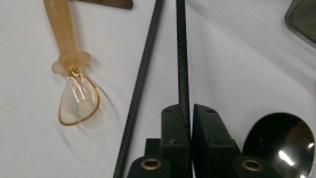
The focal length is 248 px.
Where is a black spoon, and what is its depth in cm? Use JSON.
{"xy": [281, 145], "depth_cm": 12.4}
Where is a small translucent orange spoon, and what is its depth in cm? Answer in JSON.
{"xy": [63, 31], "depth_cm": 17.4}
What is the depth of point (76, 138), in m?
0.151
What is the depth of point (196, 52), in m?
0.172
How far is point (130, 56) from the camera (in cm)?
17.5
